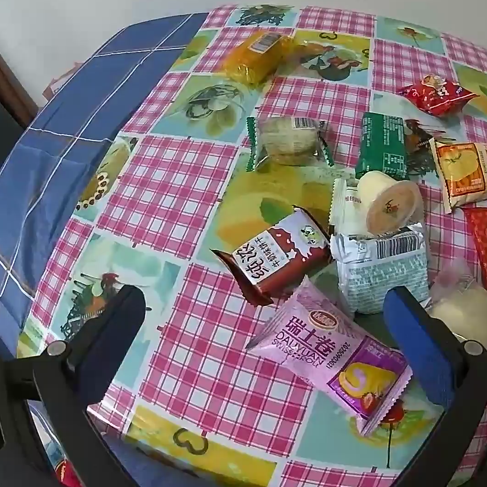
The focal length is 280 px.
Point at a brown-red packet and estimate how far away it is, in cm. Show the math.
Location: (270, 263)
Edge pixels: (236, 280), (325, 233)
Span in pixels = sqrt((325 - 236)^2 + (280 - 233)^2) = 101 px
Physical span: about 7.1 cm
Depth = focal length * physical span / span in pixels = 280 * 7.1 / 101 = 19.7 cm
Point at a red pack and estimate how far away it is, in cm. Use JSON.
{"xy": [436, 95], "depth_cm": 23.7}
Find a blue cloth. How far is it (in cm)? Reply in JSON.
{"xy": [28, 205], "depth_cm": 28.3}
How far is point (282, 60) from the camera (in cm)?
33.9
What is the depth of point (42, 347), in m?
0.191
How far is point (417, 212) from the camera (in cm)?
21.1
